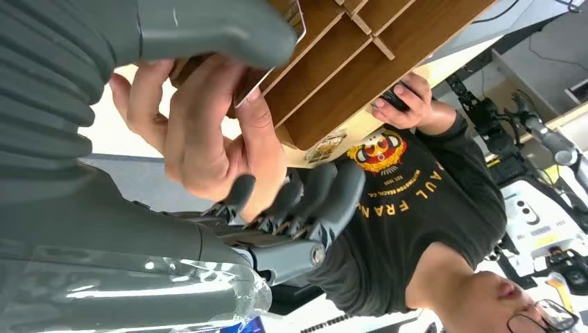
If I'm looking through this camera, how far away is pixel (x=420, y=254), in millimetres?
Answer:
611
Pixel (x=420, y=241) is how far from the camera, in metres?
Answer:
0.616
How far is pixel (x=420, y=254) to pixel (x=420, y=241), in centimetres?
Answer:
2.4
